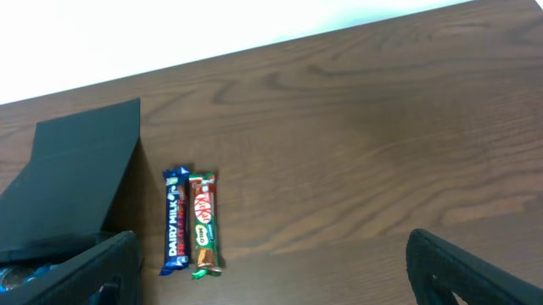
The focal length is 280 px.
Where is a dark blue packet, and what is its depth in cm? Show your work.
Pixel: (176, 176)
Edge pixels: (174, 270), (177, 167)
Size in pixels = √((177 − 174)² + (270 − 167)²) = 103 px
Real size ≈ 14.1 cm
Depth = focal length × real size / size in pixels = 280 × 14.1 / 103 = 38.3 cm
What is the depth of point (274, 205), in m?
0.39
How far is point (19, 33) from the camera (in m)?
0.43
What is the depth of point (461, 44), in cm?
44.2
